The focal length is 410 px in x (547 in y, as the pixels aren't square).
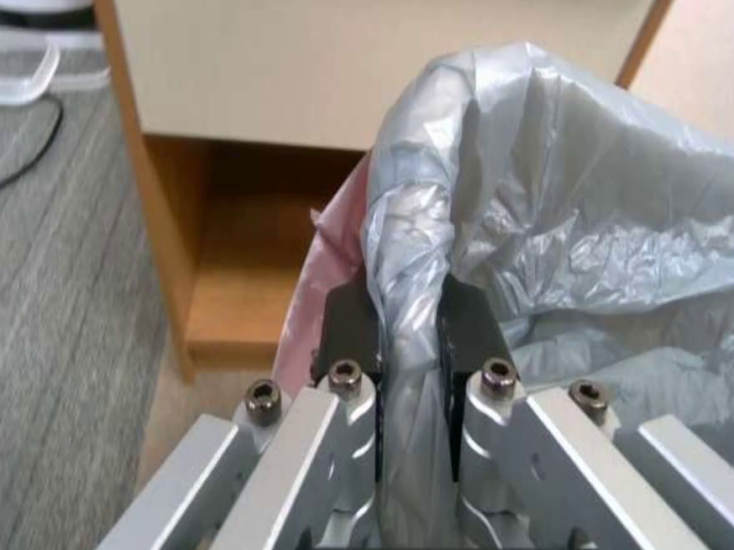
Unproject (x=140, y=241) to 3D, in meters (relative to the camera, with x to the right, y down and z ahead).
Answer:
(-0.336, -0.037, 0.604)

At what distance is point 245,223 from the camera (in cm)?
55.8

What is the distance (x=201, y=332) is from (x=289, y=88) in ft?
0.837

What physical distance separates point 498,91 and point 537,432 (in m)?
0.081

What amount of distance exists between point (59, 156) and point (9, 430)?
0.372 meters

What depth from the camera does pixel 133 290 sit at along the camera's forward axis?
1.828ft

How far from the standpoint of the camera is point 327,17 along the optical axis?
0.273 meters

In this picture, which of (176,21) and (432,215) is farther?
(176,21)

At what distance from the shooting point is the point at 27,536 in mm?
395

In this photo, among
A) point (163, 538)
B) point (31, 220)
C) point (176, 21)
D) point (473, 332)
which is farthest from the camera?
point (31, 220)

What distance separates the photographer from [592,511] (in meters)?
0.064

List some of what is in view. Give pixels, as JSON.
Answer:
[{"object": "bag", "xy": [563, 221]}]

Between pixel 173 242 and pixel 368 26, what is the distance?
244mm

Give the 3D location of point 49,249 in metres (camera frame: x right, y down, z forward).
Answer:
(-0.447, -0.027, 0.567)

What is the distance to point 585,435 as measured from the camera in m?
0.072

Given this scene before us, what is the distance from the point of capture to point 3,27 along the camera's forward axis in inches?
31.29

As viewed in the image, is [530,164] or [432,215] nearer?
[432,215]

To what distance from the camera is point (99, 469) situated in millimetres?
435
